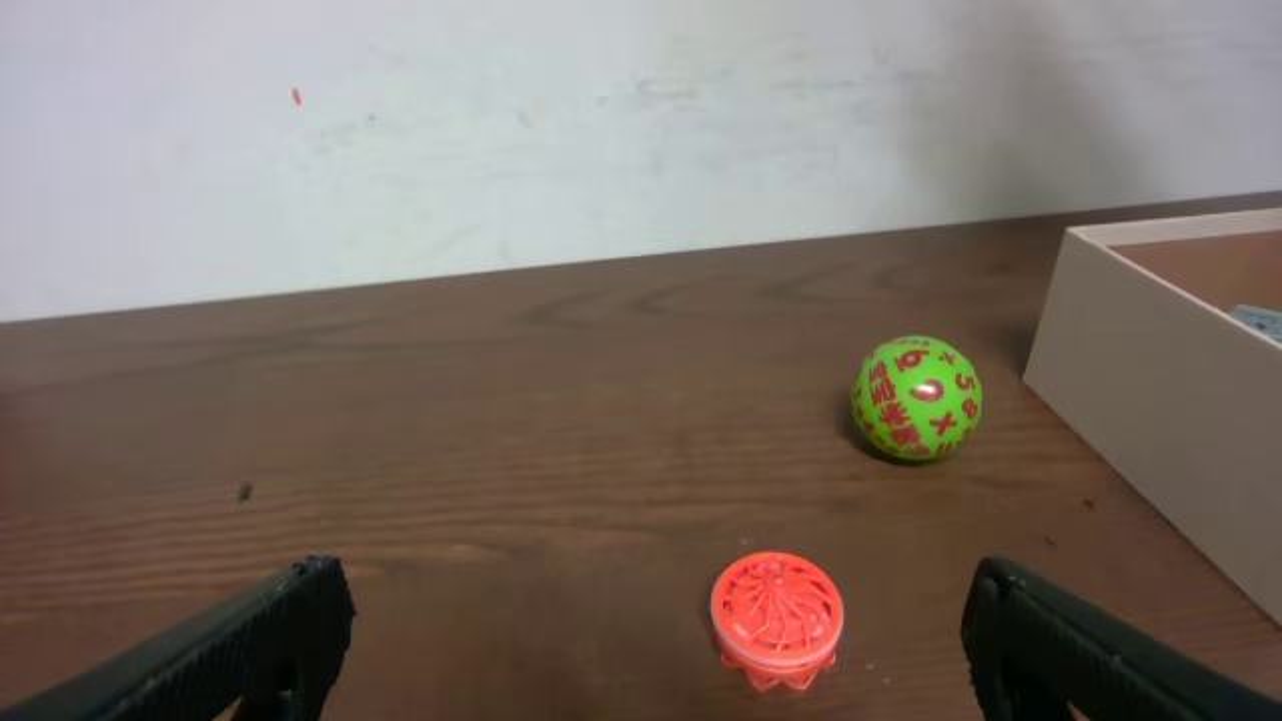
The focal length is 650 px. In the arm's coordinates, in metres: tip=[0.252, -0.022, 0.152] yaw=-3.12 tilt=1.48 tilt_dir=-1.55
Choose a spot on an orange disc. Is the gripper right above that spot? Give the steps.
Orange disc: pixel (778, 615)
Spot straight below the gripper: below the image
Error right in the image ~ 0.046 m
Error up in the image ~ 0.101 m
Image right, in the arm's axes = (cos(yaw), sin(yaw)) = (cos(-3.12), sin(-3.12)) = (-1.000, -0.022)
Image up, in the arm's axes = (-sin(yaw), cos(yaw)) = (0.022, -1.000)
Move = error right * image right + error up * image up = 0.046 * (-1.000, -0.022) + 0.101 * (0.022, -1.000) = (-0.044, -0.102) m
New position = tip + move = (0.252, -0.022) + (-0.044, -0.102) = (0.208, -0.124) m
Length of the move = sqrt((-0.044)**2 + (-0.102)**2) = 0.111 m
Lined up (within 0.02 m)? 0.111 >= 0.02, so no
